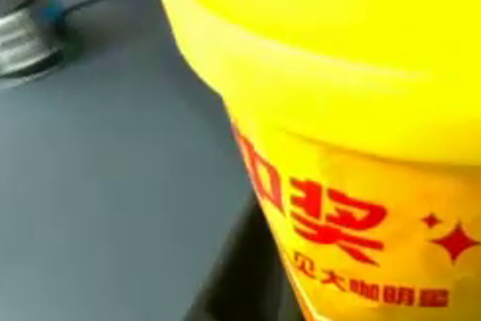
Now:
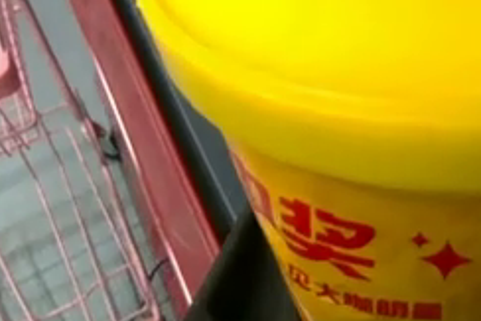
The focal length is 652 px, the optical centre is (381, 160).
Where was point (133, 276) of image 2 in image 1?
out of view
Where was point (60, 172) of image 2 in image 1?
out of view
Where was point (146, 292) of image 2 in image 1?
out of view
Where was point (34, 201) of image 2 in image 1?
out of view
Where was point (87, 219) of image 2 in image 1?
out of view
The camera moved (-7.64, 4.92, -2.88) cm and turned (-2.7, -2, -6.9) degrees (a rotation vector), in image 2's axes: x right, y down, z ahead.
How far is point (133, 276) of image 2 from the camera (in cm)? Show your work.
In image 1: out of view, so can't triangulate
Estimated depth ≈ 124.2 cm
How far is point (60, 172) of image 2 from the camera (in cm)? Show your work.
In image 1: out of view, so can't triangulate
Estimated depth ≈ 138.9 cm
